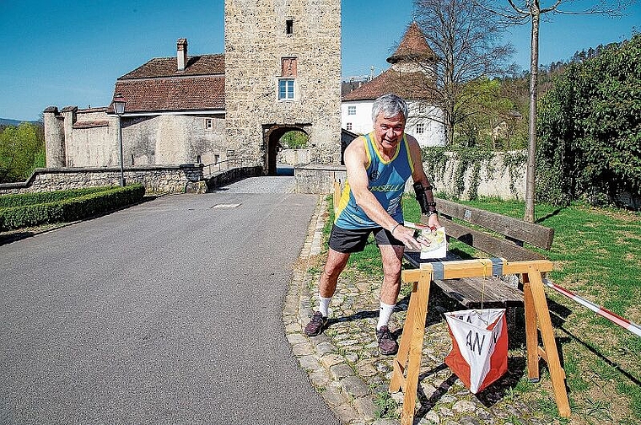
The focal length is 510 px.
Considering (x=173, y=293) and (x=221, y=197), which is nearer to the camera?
(x=173, y=293)

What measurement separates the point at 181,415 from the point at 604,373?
308cm

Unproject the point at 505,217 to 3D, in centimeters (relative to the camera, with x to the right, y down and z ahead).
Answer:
(193, 5, 536)

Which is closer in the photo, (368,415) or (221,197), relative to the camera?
(368,415)

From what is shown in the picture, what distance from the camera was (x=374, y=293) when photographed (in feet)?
19.9

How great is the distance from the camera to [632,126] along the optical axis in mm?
13172

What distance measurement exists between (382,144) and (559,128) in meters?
12.8

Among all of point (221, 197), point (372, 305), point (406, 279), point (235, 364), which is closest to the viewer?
point (406, 279)

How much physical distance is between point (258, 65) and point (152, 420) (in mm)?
32348

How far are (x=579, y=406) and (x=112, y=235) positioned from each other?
1002 centimetres

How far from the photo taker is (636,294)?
5723mm

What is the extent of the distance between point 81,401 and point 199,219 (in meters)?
9.93

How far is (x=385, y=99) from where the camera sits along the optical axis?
385 centimetres

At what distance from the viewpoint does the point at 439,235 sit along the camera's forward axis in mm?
3637

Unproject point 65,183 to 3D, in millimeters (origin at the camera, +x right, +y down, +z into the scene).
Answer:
(-11121, -1268, 22406)

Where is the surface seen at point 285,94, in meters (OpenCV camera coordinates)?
(-2.30, -7.72, 33.72)

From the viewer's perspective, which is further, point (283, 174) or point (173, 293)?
point (283, 174)

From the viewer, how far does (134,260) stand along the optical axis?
8.50m

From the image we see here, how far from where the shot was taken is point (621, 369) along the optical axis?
392 cm

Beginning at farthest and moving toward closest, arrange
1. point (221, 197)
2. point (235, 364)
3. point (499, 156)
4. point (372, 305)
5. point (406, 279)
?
point (221, 197) > point (499, 156) > point (372, 305) > point (235, 364) > point (406, 279)

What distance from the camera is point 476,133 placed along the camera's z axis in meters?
32.2

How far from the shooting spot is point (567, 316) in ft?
16.7

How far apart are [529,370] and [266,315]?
276 cm
